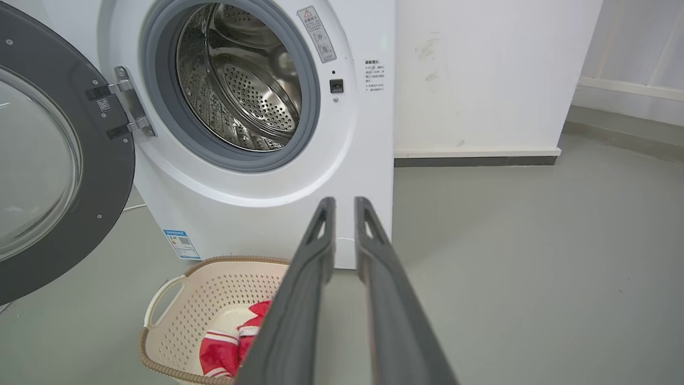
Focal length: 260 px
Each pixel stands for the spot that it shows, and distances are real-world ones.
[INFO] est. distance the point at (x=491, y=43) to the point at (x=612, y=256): 28.6 in.
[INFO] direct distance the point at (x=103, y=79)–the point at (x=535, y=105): 48.8 in.
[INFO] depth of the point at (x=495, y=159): 41.7 in.
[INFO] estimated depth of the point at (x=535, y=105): 36.9 in.
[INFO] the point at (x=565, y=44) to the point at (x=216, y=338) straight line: 49.9 in.
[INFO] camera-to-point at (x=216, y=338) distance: 18.5 in.
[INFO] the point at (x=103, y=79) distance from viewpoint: 18.1 in.
